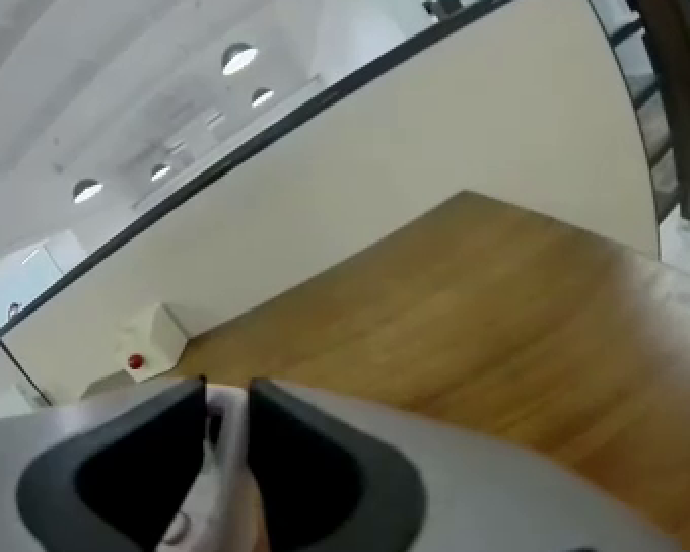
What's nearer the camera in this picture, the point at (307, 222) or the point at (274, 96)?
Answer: the point at (307, 222)
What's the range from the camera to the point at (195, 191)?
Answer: 48.8 centimeters
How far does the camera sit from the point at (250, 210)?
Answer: 51.9 centimeters
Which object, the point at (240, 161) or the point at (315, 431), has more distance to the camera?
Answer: the point at (240, 161)
